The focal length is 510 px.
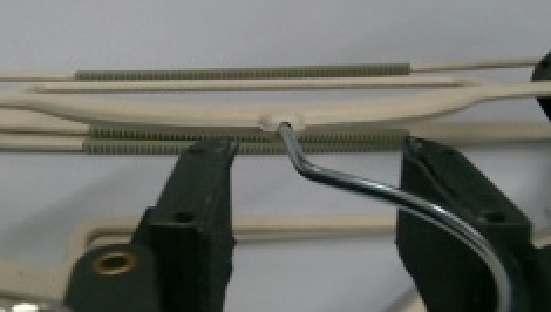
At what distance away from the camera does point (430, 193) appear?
0.089 meters

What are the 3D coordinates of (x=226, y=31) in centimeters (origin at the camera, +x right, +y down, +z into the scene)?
(-2.9, -7.3, 30.0)

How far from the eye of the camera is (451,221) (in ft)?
0.261

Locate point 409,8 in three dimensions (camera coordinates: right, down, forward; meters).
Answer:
(0.096, -0.106, 0.367)

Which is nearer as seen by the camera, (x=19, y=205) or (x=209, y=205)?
(x=209, y=205)

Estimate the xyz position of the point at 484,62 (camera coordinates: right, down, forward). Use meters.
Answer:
(0.132, -0.060, 0.324)

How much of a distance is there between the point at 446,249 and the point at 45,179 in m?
0.166

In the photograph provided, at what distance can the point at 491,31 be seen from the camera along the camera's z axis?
1.195 feet

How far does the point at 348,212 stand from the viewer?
22.0 cm

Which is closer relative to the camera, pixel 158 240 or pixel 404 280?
pixel 158 240

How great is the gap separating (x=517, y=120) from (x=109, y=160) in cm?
22.2

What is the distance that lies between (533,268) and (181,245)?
0.050 m

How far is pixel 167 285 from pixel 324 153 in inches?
6.78

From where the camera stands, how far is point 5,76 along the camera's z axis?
23.3 centimetres

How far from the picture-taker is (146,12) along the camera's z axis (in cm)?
29.9

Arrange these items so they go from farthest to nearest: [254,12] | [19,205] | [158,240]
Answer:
[254,12]
[19,205]
[158,240]

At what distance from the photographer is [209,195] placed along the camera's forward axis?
8.3 cm

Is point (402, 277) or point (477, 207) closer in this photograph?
point (477, 207)

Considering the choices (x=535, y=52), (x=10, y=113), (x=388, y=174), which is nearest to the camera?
(x=10, y=113)

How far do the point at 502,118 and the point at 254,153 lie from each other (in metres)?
0.151

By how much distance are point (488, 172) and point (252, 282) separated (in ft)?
0.457

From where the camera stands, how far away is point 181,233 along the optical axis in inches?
2.96

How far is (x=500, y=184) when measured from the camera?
25.0cm
